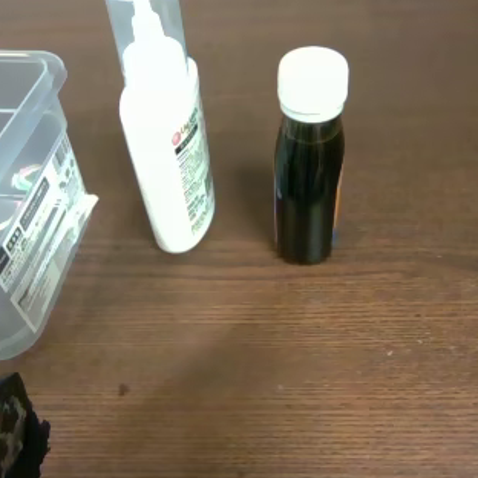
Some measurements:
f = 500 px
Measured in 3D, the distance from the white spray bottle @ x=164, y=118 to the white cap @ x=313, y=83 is 6.7 centimeters.
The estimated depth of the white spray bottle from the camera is 22.1 centimeters.
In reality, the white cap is 2.9 centimeters wide.
